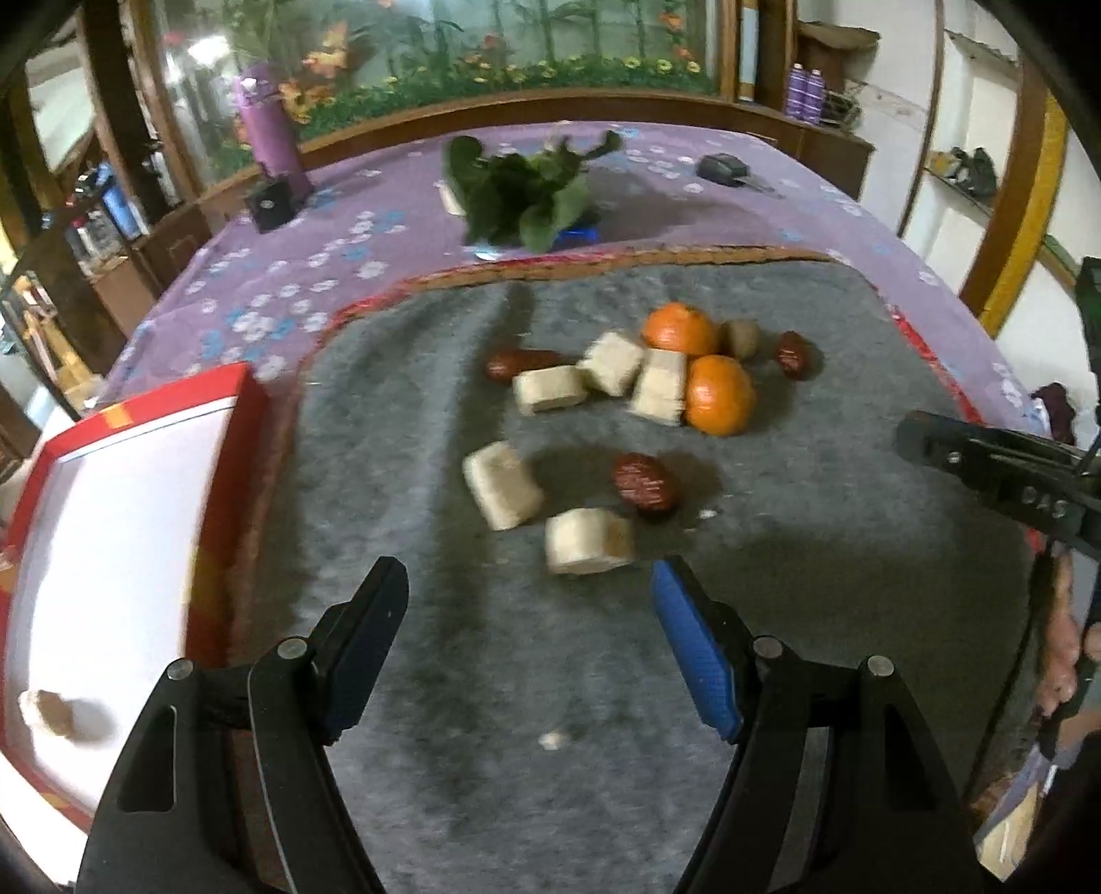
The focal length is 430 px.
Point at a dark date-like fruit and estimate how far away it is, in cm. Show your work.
Pixel: (506, 364)
Edge pixels: (486, 373), (552, 351)
Size in pixels = √((552 - 486)² + (373 - 351)²) = 70 px
True size ≈ 3.2 cm
Distance from the camera = focal length × true size / size in pixels = 430 × 3.2 / 70 = 19.7 cm
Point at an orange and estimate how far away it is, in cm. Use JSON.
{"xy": [720, 399], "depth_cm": 15.0}
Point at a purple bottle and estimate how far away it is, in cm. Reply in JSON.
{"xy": [269, 128], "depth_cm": 34.9}
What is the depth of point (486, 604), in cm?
13.5
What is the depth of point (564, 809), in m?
0.094
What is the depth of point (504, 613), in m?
0.133
